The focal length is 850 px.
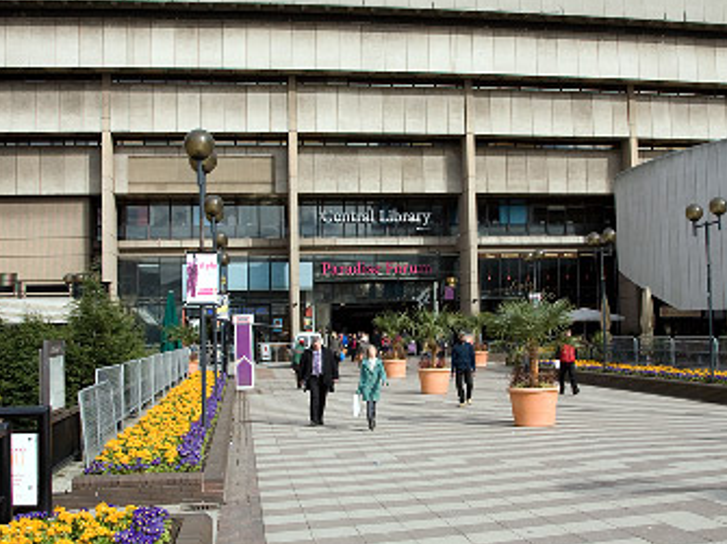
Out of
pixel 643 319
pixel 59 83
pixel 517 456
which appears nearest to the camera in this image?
pixel 517 456

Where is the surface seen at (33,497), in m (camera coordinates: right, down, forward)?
(-3.30, 2.26, 8.53)

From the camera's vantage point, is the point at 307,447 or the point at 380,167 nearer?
the point at 307,447

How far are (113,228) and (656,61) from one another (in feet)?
122

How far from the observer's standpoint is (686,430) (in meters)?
15.6

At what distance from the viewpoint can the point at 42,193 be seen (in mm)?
52729

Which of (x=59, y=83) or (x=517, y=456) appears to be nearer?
(x=517, y=456)

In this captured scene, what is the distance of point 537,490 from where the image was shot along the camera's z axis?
9.83 metres

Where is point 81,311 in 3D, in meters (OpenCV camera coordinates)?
(-6.98, 0.97, 21.13)

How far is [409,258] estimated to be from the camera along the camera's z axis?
5715 cm

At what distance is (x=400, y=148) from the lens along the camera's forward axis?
56.3 meters

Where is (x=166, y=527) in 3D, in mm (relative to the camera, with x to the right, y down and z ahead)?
(-1511, 1963, 6505)

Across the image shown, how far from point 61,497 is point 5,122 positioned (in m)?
47.3

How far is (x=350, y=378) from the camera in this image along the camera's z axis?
36439mm

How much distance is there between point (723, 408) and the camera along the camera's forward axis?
20028mm

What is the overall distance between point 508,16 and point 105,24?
25101 millimetres

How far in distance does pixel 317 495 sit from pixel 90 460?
10.5ft

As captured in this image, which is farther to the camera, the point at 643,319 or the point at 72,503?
the point at 643,319

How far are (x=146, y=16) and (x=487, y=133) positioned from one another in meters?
22.5

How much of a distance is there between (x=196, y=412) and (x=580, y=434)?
7.11m

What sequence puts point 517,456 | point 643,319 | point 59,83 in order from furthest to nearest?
1. point 59,83
2. point 643,319
3. point 517,456

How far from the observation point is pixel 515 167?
56.8 metres

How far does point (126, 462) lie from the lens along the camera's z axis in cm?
1017
